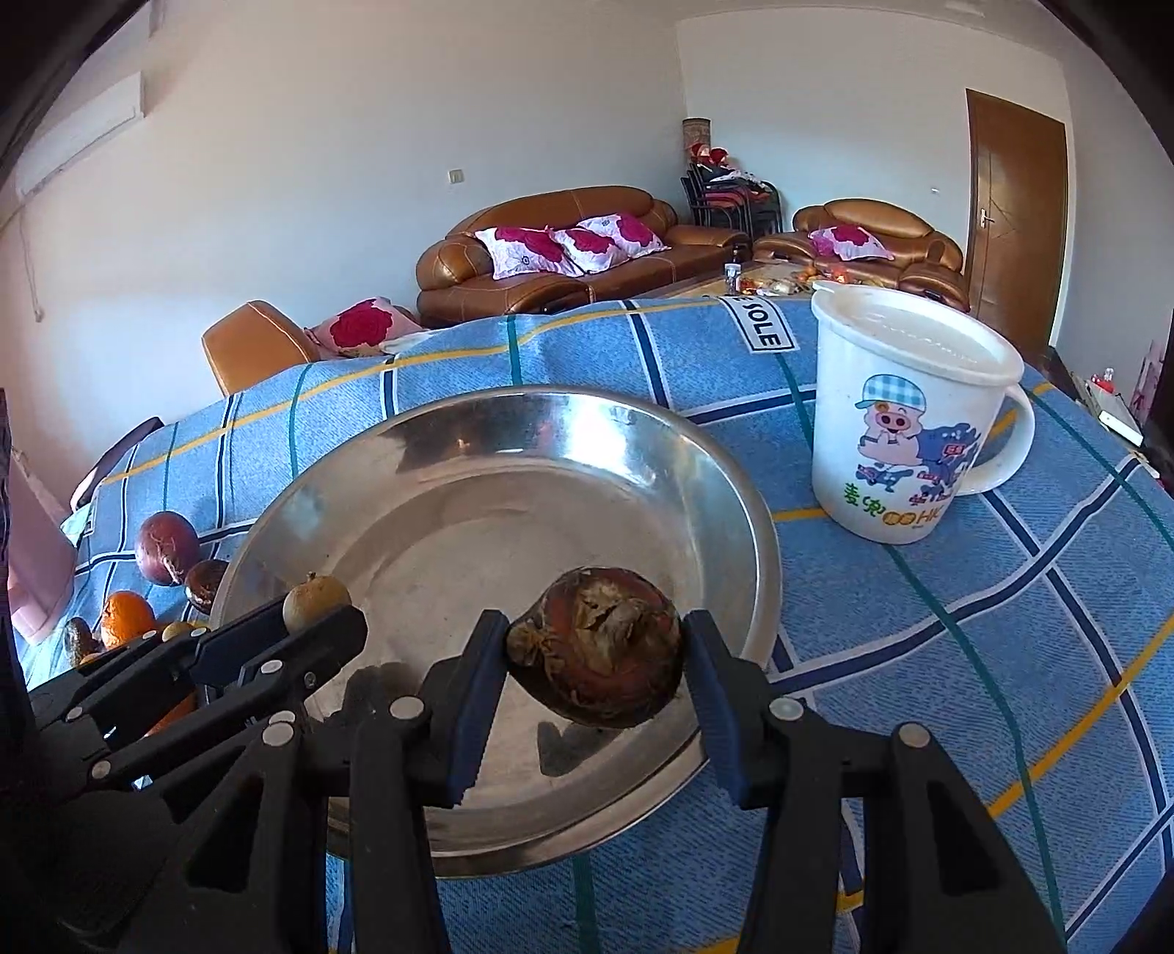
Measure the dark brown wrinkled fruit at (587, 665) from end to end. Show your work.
True span ≈ 4.0 cm
Endpoints: (547, 706), (661, 591)
Apparent span = √((661 − 547)² + (706 − 591)²) = 162 px
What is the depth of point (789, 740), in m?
0.064
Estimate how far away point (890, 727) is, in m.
0.114
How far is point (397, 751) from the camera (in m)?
0.061
